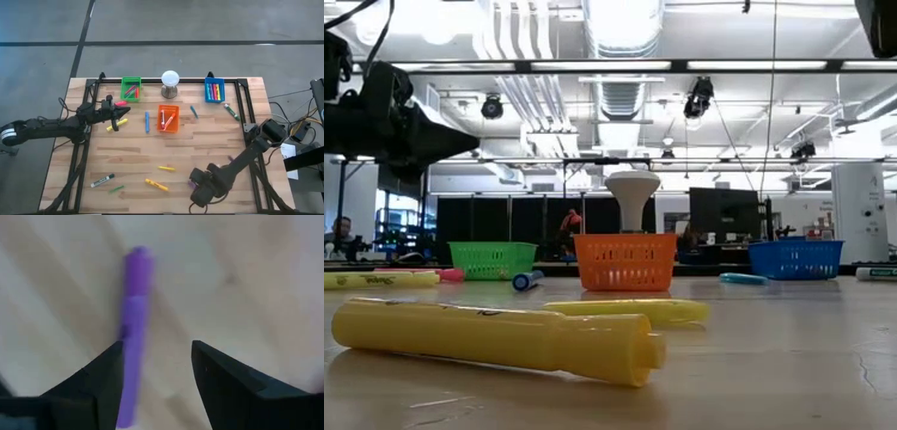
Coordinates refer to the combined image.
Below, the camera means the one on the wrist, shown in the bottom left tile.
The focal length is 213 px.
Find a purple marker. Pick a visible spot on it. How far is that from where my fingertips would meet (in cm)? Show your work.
Where the fingertips would meet: pixel (162, 351), depth ≈ 10.9 cm
Purple marker: pixel (132, 330), depth ≈ 13.9 cm
Ahead = object depth − fingertip depth = 13.9 − 10.9 = 3.0 cm
Right of the fingertips ≈ -1.7 cm
Down from the fingertips ≈ -0.9 cm
Distance = √(ahead² + right² + down²) = √(3.0² + (-1.7)² + (-0.9)²) = 3.6 cm
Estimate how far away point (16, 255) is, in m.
0.151
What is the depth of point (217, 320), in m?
0.149
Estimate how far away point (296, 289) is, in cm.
14.0
